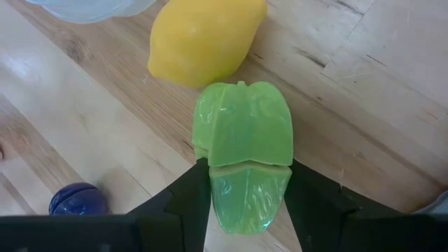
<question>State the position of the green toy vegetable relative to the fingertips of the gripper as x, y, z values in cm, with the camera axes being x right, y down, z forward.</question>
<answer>(-0.4, -1.9, -2.1)</answer>
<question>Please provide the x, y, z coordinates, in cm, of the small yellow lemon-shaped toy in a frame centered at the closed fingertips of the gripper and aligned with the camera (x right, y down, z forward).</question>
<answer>(-1.9, -6.0, -1.4)</answer>
